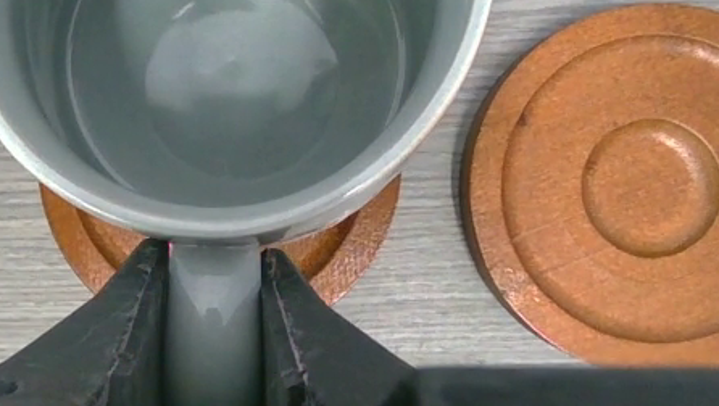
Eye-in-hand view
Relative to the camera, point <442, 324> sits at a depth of 224 mm.
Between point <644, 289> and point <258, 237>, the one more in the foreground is point <258, 237>.
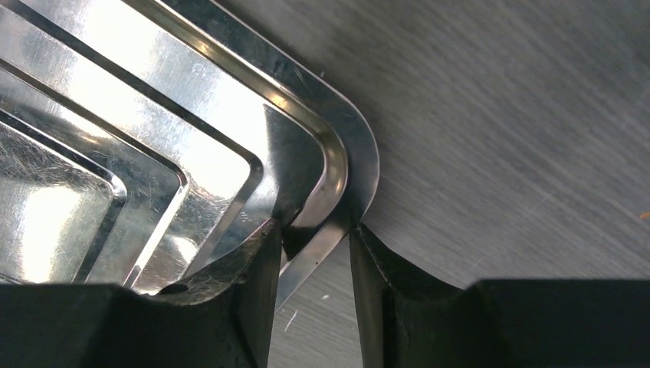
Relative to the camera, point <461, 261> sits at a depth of 157 mm.
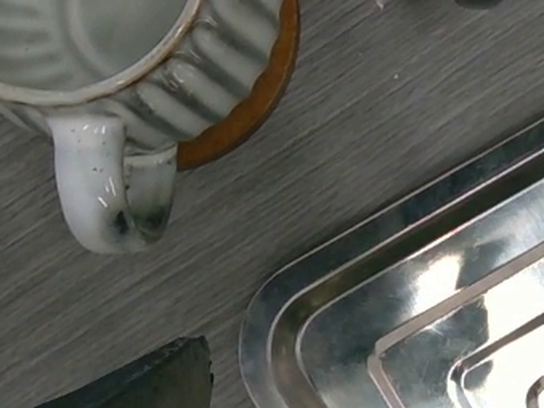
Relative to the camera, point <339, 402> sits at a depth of 256 mm.
